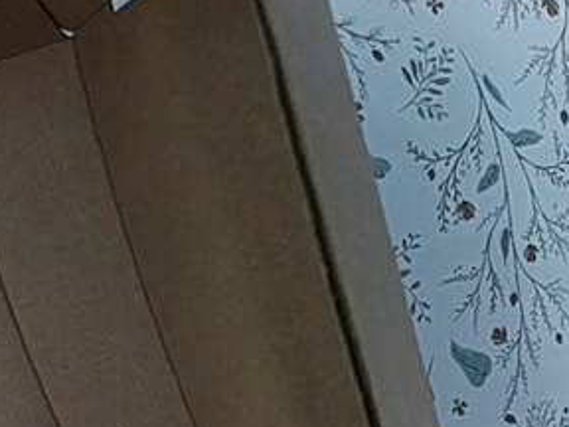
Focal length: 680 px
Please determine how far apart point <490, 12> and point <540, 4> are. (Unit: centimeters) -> 4.5 cm
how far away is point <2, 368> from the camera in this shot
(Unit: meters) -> 0.209 m
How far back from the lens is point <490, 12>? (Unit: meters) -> 0.407 m
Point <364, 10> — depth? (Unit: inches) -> 14.9 in
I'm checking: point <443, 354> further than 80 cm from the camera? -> no
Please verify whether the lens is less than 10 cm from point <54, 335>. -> no
